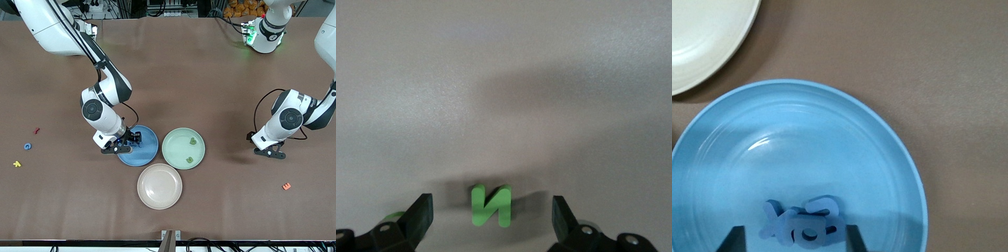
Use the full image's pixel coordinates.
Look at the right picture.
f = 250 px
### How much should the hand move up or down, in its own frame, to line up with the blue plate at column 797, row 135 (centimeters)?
6.2 up

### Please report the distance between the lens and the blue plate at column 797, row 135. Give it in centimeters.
19.0

